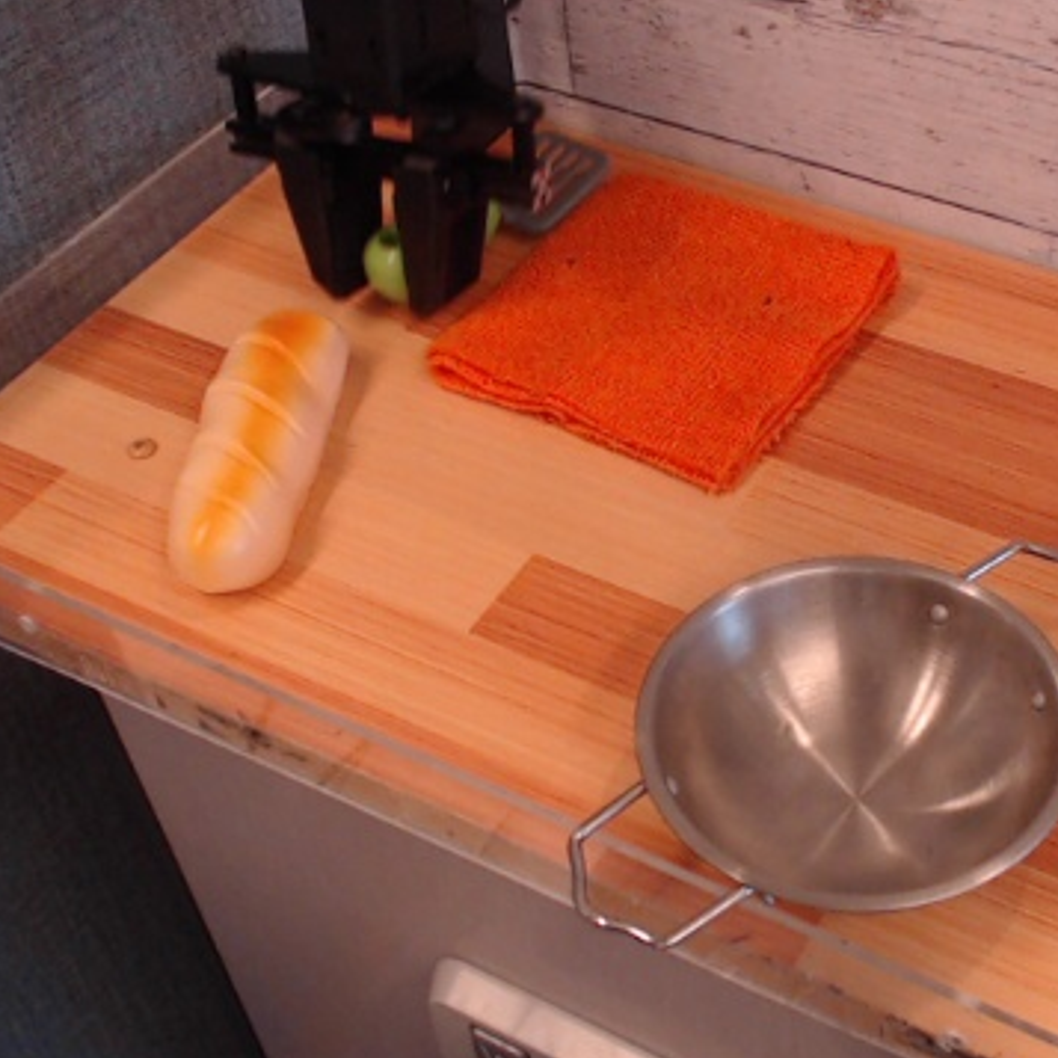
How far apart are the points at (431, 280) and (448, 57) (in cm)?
6.3
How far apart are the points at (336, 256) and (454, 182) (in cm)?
5.4
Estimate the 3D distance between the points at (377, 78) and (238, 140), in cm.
6.4
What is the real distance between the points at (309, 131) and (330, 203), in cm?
2.2
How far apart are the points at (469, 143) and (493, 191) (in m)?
0.015
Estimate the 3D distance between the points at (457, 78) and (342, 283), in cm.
7.5
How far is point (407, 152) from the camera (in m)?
0.507
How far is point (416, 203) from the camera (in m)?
0.502
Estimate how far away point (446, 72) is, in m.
0.508
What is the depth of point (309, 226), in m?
0.522
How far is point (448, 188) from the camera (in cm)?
49.8
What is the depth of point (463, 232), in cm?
52.9
